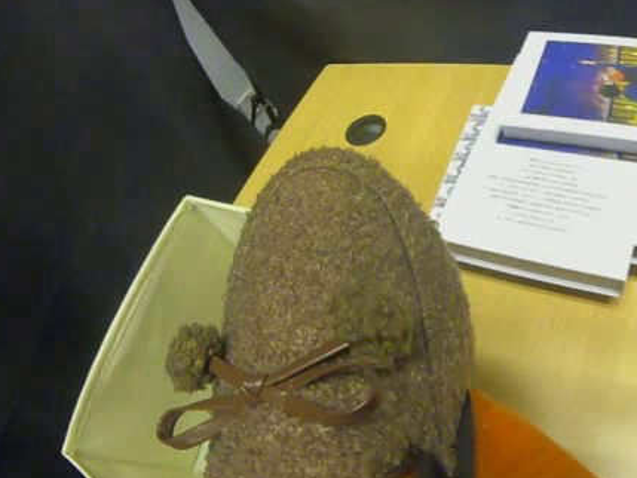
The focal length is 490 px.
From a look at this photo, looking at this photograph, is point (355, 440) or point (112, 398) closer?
point (355, 440)

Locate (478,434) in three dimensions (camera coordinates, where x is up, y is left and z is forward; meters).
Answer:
(-0.058, -0.038, 0.111)

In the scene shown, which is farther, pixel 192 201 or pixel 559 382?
pixel 192 201

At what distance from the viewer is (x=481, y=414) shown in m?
0.121

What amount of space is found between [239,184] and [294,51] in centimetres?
37.0

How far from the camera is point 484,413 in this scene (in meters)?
0.122

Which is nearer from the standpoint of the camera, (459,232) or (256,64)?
(459,232)

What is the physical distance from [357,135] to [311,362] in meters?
0.555

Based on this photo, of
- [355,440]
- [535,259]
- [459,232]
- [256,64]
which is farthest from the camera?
[256,64]

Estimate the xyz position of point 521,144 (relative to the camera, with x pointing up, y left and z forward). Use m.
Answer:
(0.099, -0.183, 0.409)

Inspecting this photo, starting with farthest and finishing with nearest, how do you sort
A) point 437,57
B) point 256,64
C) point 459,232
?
point 256,64
point 437,57
point 459,232

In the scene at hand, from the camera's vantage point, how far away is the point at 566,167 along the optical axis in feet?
1.232

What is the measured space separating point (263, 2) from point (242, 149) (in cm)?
39.0

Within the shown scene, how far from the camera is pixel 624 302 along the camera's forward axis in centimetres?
35.8

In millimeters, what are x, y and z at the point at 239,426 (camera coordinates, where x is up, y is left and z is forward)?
(-56, 23, 119)

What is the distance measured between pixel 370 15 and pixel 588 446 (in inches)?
27.61

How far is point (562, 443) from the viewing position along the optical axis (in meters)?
0.320

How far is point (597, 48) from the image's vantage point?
402 millimetres

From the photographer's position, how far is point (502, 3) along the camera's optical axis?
543 millimetres

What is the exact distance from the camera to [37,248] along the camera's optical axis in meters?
0.755

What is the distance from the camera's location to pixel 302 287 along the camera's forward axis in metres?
0.135

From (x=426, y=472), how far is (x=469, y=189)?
1.150 feet

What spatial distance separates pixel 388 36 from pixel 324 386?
0.710 m
